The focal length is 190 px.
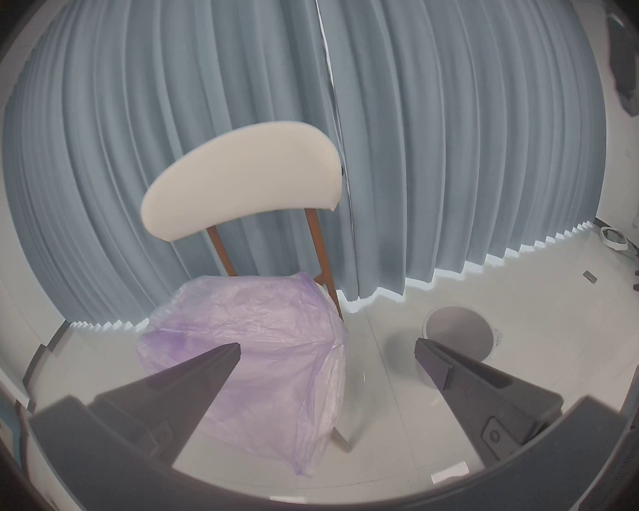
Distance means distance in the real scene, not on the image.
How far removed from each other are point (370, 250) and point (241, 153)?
0.594 m

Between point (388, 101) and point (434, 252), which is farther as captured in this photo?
point (434, 252)

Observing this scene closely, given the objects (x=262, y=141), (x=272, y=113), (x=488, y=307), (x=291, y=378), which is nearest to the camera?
(x=291, y=378)

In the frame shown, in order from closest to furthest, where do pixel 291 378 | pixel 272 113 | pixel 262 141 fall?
pixel 291 378
pixel 262 141
pixel 272 113

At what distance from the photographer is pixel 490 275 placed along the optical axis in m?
0.825

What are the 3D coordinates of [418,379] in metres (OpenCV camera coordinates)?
(0.352, 0.446, 0.547)

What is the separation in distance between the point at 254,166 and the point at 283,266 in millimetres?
527

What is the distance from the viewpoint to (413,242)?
81.3cm

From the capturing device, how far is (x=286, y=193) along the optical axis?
0.347 m

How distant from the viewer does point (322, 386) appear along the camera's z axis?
23.6cm

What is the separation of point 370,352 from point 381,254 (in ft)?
1.384

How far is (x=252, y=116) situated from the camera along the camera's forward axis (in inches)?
19.56

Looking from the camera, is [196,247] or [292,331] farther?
[196,247]

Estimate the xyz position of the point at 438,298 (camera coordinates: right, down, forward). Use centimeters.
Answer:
(59.0, 21.5, 82.0)

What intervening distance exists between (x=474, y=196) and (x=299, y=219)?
76.0 cm

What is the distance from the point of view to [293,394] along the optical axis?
0.724 feet

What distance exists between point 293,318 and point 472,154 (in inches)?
34.92

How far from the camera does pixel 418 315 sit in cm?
77.2

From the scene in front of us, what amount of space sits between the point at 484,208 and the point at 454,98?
0.533 metres

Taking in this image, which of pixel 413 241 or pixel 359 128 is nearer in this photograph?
pixel 359 128

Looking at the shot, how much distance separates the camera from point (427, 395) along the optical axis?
488 millimetres

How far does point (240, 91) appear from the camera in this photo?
1.457ft

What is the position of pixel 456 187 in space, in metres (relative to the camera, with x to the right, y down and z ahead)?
(0.600, -0.300, 0.678)
